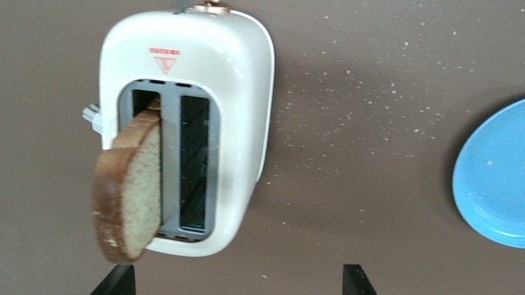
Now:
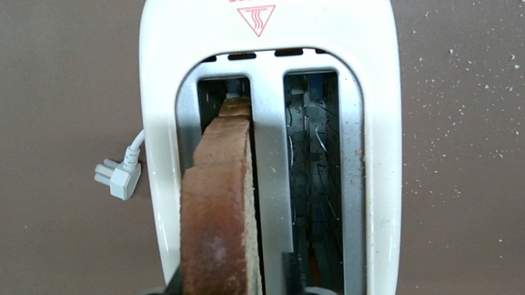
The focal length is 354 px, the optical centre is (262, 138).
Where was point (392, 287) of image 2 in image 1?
[232, 225]
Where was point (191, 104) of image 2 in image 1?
[128, 102]
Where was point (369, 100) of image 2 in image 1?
[224, 119]
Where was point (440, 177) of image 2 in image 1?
[327, 159]
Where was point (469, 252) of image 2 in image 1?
[339, 214]
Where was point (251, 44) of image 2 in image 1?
[161, 77]
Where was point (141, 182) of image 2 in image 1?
hidden
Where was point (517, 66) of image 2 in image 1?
[394, 92]
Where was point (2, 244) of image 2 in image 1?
[16, 149]
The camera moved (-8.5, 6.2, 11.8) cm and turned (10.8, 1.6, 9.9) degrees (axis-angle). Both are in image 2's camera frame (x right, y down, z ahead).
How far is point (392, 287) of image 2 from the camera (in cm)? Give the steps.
Same point in image 1: (232, 225)
Lens distortion: small
With the camera's turn undone = (232, 225) rotated by (-10.8, -1.6, -9.9) degrees = (242, 305)
Parallax in x = 242 − 392 = -150 px
Pixels from centre = 242 − 262 = -20 px
Depth = (focal length × move right − pixels from centre × move ahead) ÷ parallax = (354 × (-8.5) − (-20) × 11.8) ÷ (-150) = (-3009 − (-236)) ÷ (-150) = -2773 ÷ (-150) = 18.5 cm
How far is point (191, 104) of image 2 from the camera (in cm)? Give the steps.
Same point in image 1: (128, 102)
Lens distortion: small
With the camera's turn undone = (128, 102) rotated by (-10.8, -1.6, -9.9) degrees = (117, 193)
Parallax in y = 193 − 104 = 89 px
Pixels from centre = 193 − 138 = 55 px
Depth = (focal length × move down − pixels from centre × move ahead) ÷ parallax = (354 × 6.2 − 55 × 11.8) ÷ 89 = (2194.8 − 649) ÷ 89 = 1545.8 ÷ 89 = 17.4 cm
